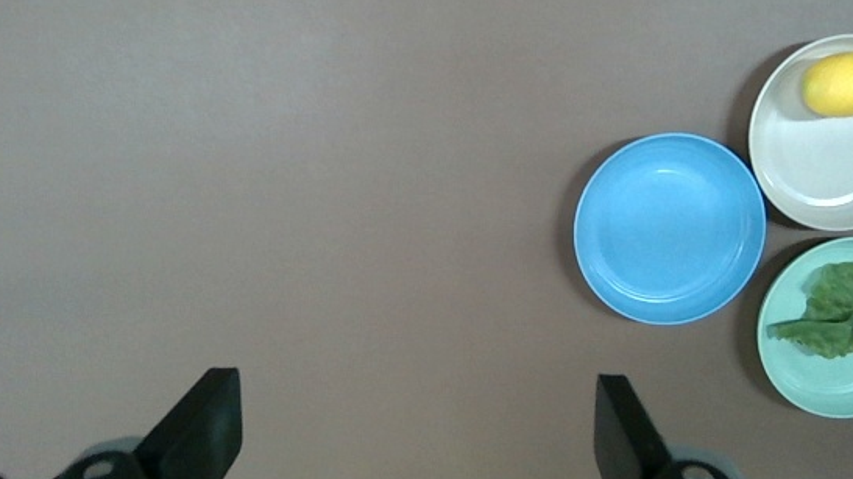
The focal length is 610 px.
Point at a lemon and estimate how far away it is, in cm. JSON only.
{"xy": [849, 83], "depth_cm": 55.5}
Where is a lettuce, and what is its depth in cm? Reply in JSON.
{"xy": [852, 309], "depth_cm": 61.2}
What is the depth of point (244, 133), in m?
0.611
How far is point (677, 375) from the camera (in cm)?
64.7
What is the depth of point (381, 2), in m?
0.600
